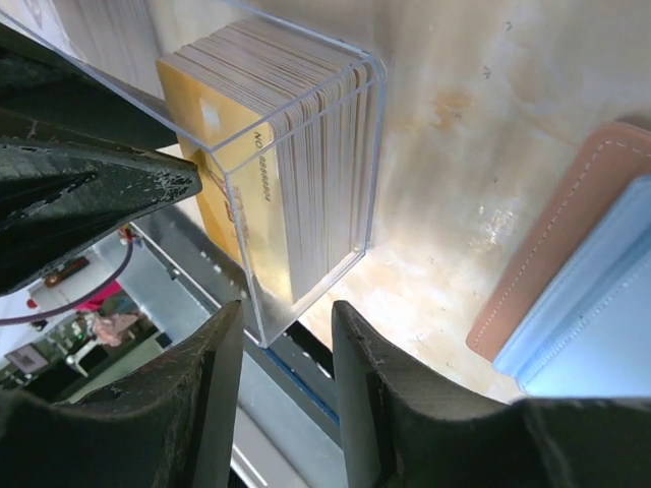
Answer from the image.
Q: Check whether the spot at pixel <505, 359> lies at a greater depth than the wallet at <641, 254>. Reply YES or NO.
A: YES.
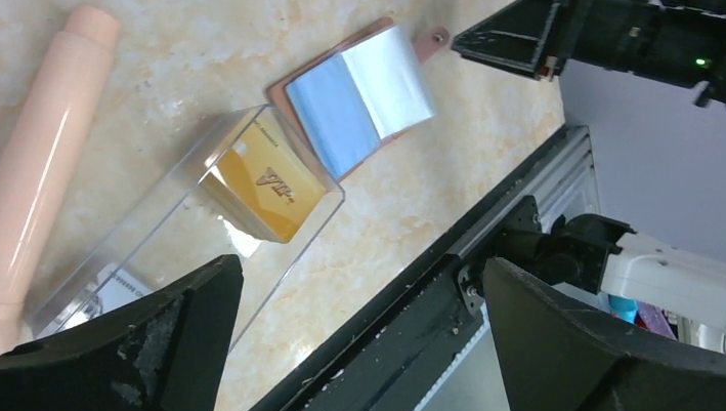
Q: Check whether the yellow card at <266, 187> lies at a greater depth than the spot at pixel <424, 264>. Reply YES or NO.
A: NO.
